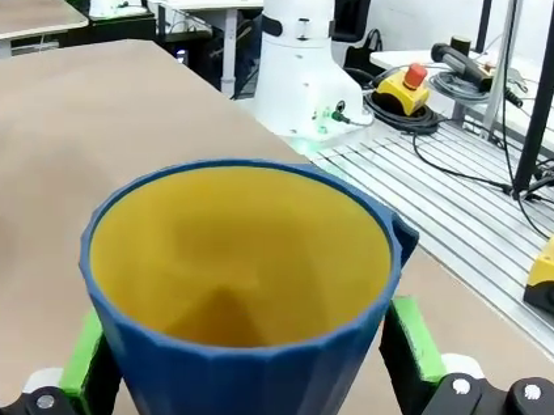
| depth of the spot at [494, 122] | 82.0 centimeters. |
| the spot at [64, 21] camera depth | 142.3 centimeters. |
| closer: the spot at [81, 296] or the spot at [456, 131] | The spot at [81, 296]. |
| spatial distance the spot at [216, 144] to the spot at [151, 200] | 30.0 centimeters. |
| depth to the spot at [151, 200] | 12.8 centimeters. |
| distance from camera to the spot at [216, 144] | 42.2 centimeters. |
